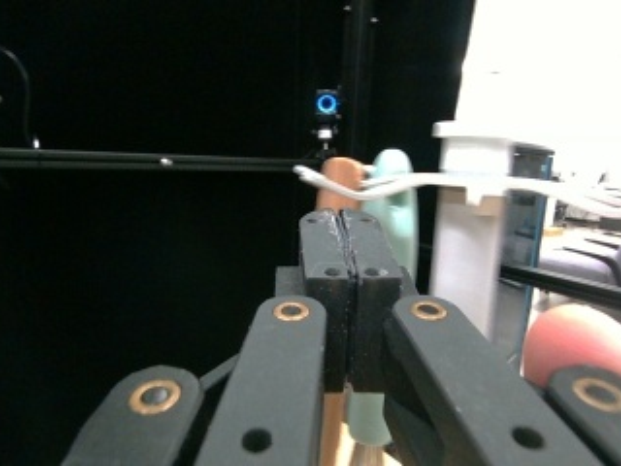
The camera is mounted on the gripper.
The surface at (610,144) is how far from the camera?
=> That's 3.769 m.
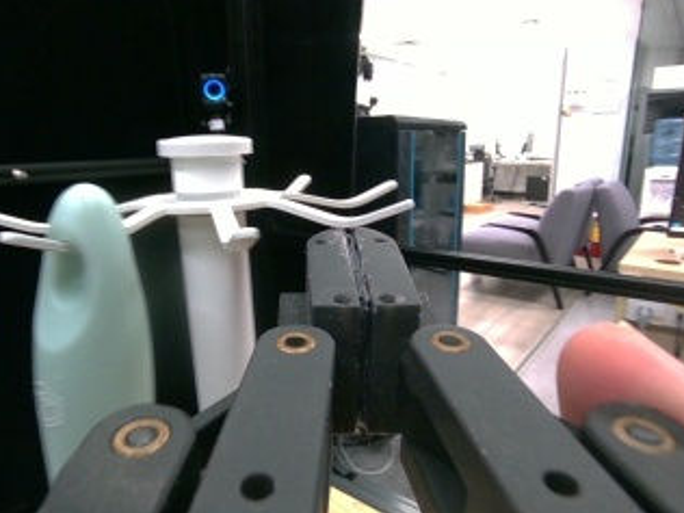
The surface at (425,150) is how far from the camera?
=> That's 1.606 m.
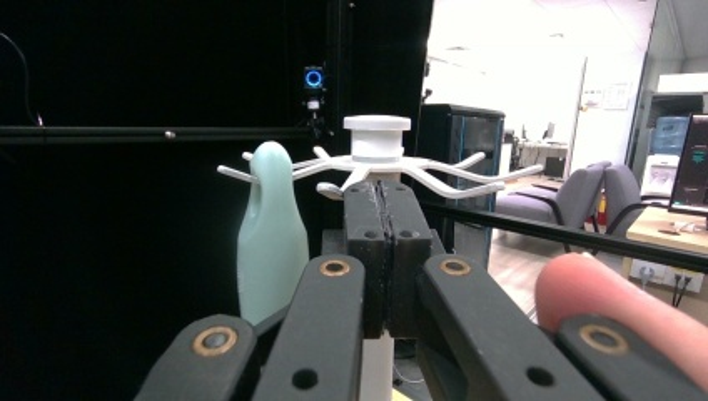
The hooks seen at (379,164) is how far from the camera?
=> That's 0.133 m.
